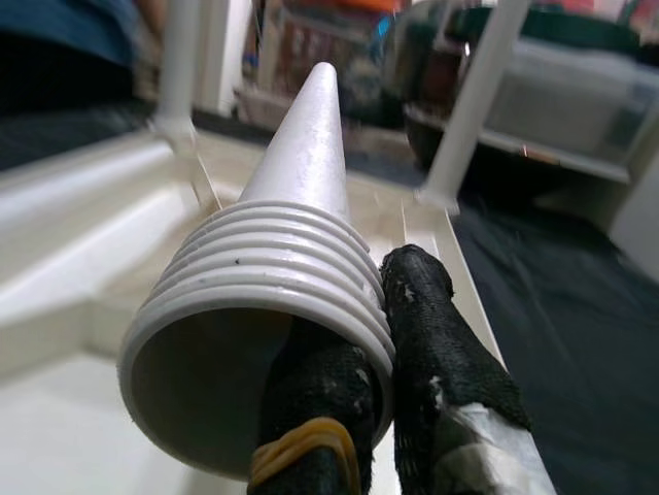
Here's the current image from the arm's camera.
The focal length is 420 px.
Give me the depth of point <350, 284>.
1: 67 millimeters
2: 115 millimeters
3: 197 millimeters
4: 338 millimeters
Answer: 1
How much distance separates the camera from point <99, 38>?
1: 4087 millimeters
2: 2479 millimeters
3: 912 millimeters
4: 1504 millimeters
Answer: 3
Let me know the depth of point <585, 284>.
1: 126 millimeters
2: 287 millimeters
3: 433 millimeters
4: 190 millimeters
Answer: 3
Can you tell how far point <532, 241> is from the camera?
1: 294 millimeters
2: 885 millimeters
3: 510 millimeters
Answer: 3
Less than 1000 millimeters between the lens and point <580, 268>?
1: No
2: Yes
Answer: 2
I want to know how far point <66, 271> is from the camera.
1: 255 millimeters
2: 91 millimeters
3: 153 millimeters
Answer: 1
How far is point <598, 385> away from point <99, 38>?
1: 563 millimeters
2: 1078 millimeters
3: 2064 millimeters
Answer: 2
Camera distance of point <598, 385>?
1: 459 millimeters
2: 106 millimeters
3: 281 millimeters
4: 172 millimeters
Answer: 3
